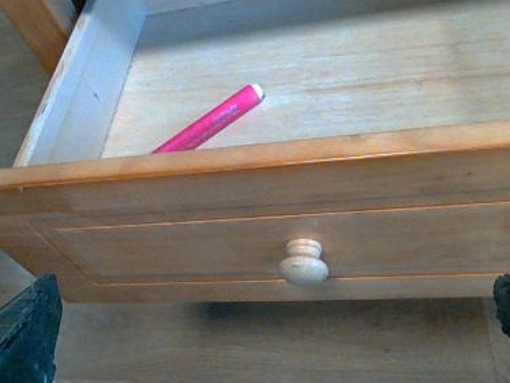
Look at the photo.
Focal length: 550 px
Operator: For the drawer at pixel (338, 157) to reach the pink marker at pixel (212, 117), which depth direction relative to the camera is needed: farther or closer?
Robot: farther
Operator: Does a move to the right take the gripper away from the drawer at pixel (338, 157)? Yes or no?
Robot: no
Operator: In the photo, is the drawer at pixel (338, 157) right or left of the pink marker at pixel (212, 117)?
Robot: right
